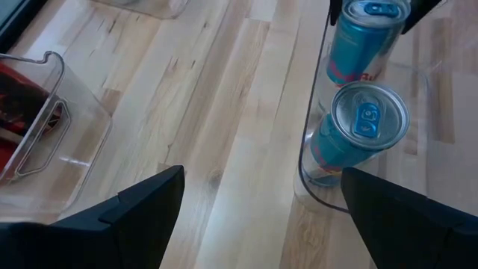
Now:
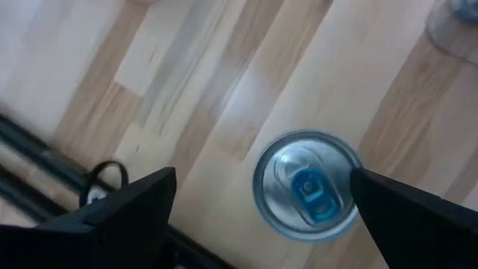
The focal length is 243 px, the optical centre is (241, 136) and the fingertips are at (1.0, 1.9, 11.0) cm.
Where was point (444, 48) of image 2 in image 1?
[313, 207]
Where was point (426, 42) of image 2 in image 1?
[299, 204]
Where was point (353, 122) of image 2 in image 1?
out of view
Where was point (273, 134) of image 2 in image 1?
out of view
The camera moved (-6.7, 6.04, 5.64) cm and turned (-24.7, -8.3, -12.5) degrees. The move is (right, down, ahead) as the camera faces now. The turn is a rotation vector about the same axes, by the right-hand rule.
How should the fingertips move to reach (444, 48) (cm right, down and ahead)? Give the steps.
Match in image 1: (313, 207)
Lens distortion: small
With the camera's turn undone = (313, 207) rotated by (24.7, 8.3, 12.5) degrees = (343, 119)
Shift in x = 343 - 444 = -101 px
Pixels from centre = 343 - 241 = 102 px
Depth = (focal length * move right - pixels from centre * move ahead) / shift = (243 * (-6.7) - 102 * 5.64) / (-101) = (-1628.1 - 575.28) / (-101) = -2203.38 / (-101) = 21.8 cm
Right of the camera ~ 18.5 cm
Down from the camera ~ -8.1 cm
From the fingertips = (right, down, depth) - fingertips = (18.5, -8.1, 21.8) - (1.0, 1.9, 11.0) = (17.5, -10.0, 10.8) cm
If I closed now, would that point be between the fingertips? no
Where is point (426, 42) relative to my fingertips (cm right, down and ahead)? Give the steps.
Match in image 1: (299, 204)
Lens distortion: small
With the camera's turn undone = (299, 204) rotated by (24.7, 8.3, 12.5) degrees = (330, 113)
Shift in x = 330 - 426 = -96 px
Pixels from centre = 330 - 241 = 89 px
Depth = (focal length * move right - pixels from centre * move ahead) / shift = (243 * (-6.7) - 89 * 5.64) / (-96) = (-1628.1 - 501.96) / (-96) = -2130.06 / (-96) = 22.2 cm
Right of the camera ~ 17.2 cm
Down from the camera ~ -8.8 cm
From the fingertips = (right, down, depth) - fingertips = (17.2, -8.8, 22.2) - (1.0, 1.9, 11.0) = (16.2, -10.7, 11.2) cm
If I closed now, would that point be between the fingertips? no
